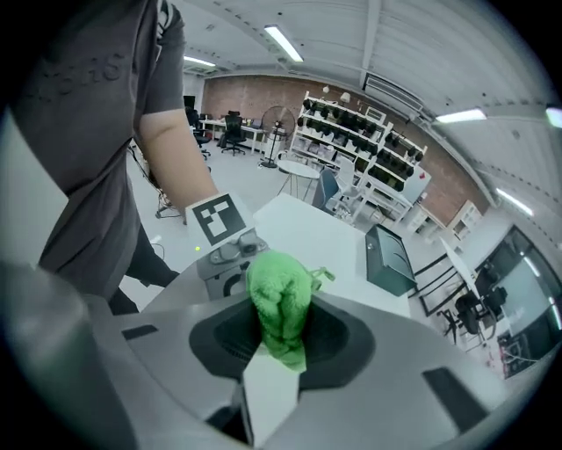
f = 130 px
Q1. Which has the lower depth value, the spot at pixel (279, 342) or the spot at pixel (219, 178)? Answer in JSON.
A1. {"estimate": "spot at pixel (279, 342)"}

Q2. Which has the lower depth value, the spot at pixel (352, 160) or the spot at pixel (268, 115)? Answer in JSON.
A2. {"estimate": "spot at pixel (352, 160)"}

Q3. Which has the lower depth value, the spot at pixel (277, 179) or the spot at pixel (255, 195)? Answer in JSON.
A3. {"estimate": "spot at pixel (255, 195)"}

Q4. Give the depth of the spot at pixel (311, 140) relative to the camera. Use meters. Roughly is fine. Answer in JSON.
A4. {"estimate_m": 3.0}

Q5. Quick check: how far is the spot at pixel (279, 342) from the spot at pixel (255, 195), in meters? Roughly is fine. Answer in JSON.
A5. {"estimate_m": 2.2}

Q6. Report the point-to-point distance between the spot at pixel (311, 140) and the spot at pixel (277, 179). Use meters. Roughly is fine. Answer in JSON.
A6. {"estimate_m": 1.4}

